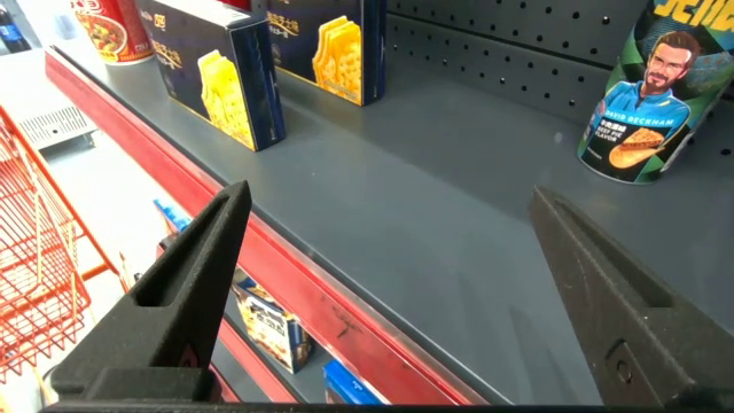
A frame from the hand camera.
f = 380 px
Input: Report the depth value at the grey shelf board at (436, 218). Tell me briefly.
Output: 11.2 inches from the camera.
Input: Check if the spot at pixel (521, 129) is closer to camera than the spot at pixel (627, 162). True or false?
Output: false
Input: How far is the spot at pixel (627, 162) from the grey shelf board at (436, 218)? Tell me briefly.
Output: Somewhere around 6.6 inches.
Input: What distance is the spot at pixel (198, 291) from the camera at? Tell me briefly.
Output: 3.4 inches from the camera.
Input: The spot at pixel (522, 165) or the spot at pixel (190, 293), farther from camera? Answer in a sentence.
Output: The spot at pixel (522, 165) is more distant.
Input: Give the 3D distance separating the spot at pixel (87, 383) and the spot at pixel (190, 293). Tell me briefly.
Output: 0.9 inches or so.
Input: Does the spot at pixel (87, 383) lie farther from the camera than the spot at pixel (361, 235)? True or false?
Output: false
